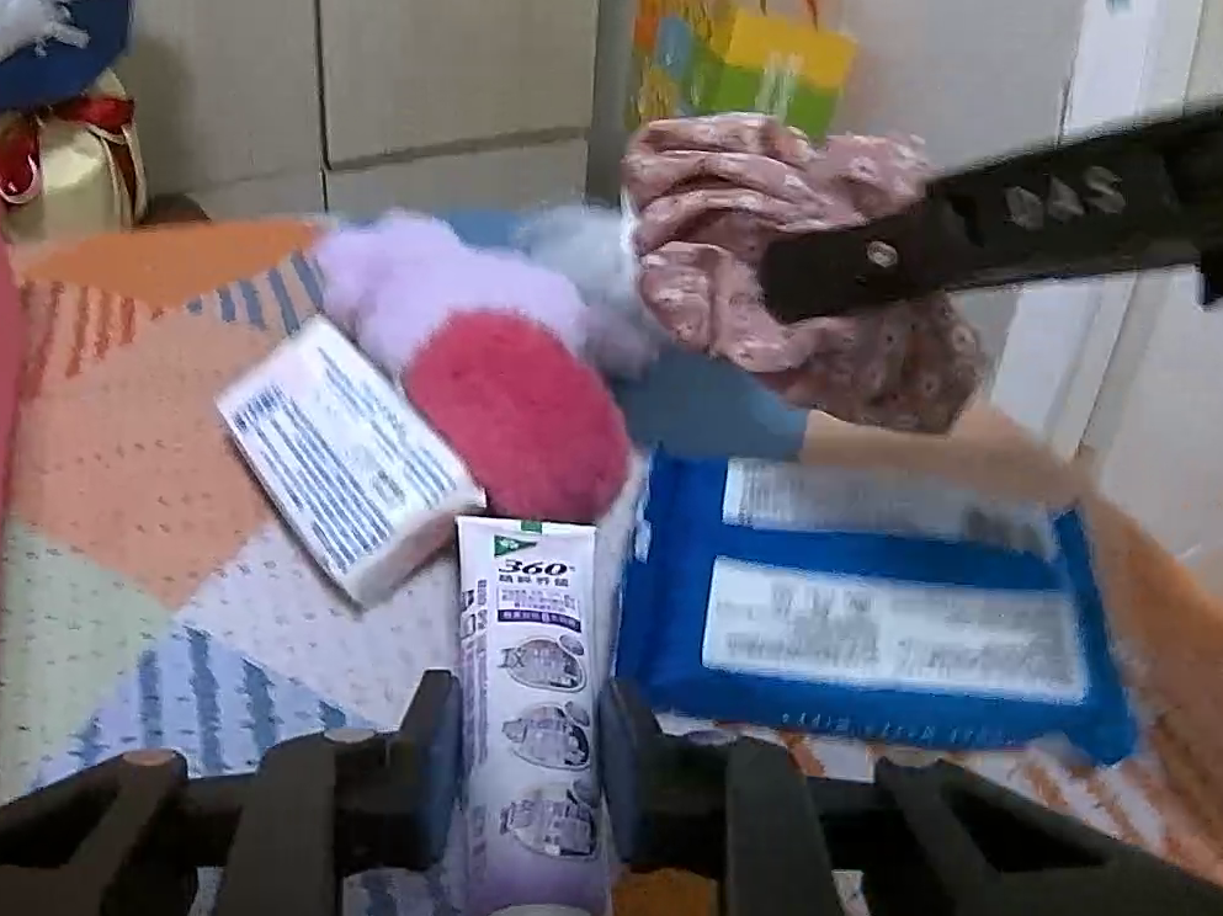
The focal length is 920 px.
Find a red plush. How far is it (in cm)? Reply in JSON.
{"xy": [535, 425], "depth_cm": 21.9}
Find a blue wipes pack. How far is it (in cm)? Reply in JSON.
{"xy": [904, 607], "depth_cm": 19.5}
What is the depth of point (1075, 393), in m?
0.663
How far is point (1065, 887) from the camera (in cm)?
6.2
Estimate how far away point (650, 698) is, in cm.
19.6
